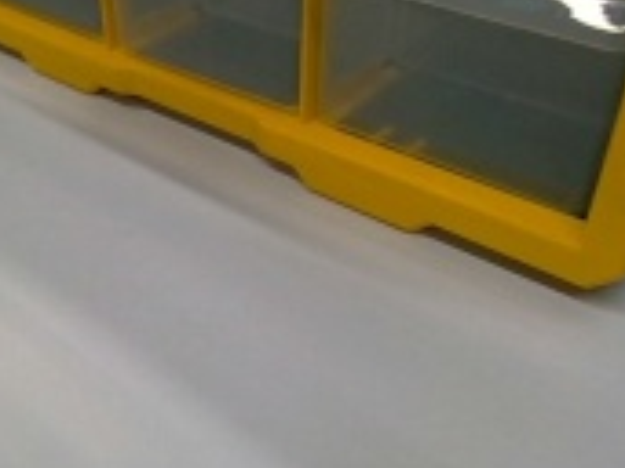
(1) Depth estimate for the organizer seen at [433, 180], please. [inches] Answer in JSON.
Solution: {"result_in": 12.1}
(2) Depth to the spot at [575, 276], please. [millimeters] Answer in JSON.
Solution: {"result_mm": 286}
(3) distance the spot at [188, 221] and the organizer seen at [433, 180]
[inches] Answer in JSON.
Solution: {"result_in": 3.8}
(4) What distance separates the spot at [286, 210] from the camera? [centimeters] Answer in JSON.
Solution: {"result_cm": 33.0}
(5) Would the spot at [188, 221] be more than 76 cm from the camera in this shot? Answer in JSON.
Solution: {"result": false}
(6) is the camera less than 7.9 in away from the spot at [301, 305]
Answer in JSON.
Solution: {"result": false}
